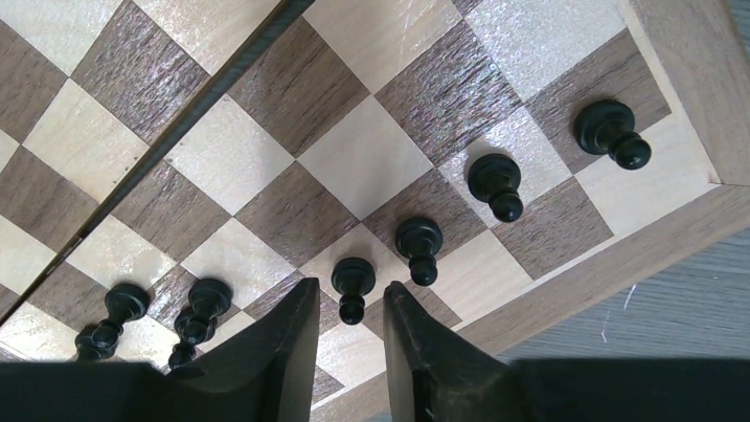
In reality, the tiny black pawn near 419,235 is 13mm wide.
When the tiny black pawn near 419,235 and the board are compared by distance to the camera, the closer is the board.
